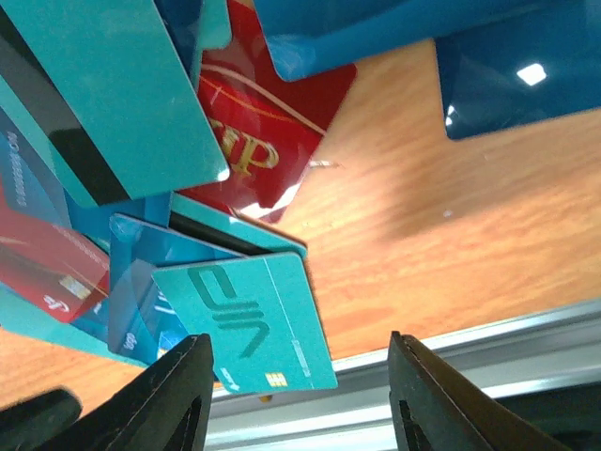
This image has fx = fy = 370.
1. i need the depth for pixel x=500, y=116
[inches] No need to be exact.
approx. 4 inches
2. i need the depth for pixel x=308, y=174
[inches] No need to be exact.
approx. 4 inches
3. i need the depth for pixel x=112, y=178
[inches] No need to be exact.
approx. 4 inches
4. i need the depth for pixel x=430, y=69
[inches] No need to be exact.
approx. 3 inches
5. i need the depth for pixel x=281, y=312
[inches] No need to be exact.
approx. 6 inches
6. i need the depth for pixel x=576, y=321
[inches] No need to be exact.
approx. 5 inches
